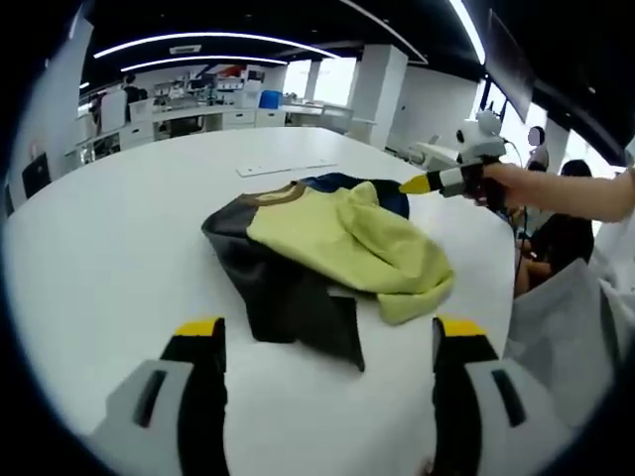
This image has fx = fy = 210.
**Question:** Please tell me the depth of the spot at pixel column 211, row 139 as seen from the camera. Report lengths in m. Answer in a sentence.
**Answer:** From where the picture was taken, the spot at pixel column 211, row 139 is about 0.692 metres away.

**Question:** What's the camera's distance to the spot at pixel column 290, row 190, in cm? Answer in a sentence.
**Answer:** The spot at pixel column 290, row 190 is at a depth of 39.7 centimetres.

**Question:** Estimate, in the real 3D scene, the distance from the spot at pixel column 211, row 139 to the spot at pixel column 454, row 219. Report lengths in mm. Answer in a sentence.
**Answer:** The actual distance between the spot at pixel column 211, row 139 and the spot at pixel column 454, row 219 is close to 895 millimetres.

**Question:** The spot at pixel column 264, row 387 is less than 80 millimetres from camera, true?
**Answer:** no

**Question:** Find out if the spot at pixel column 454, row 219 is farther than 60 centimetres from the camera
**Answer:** no

